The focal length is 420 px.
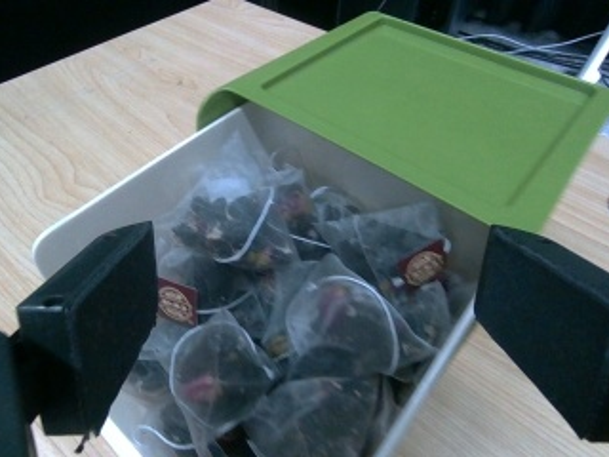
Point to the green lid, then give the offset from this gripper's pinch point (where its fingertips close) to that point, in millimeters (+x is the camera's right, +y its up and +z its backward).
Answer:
(425, 94), offset (55, 69, -84)

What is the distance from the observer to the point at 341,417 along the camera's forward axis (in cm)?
13.7

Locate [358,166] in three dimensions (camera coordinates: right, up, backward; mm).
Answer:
(24, 28, -186)

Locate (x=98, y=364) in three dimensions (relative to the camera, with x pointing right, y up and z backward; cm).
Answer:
(-3.5, -2.3, -6.7)

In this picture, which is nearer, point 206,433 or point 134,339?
point 134,339

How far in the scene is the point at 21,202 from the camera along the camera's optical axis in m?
0.303

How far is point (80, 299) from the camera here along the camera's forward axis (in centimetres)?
6.1

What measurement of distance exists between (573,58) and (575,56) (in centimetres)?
1.6

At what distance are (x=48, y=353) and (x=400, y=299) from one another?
5.11 inches

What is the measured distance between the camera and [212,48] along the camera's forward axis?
0.477m

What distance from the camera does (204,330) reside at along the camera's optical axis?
0.154 metres

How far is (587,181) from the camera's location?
1.157 ft

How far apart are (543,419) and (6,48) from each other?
957 mm

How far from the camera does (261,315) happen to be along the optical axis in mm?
173

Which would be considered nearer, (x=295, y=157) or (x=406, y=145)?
(x=406, y=145)

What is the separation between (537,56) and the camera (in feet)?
5.560

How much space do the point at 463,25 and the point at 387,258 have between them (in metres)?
2.043

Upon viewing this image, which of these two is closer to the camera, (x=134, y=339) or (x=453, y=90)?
(x=134, y=339)
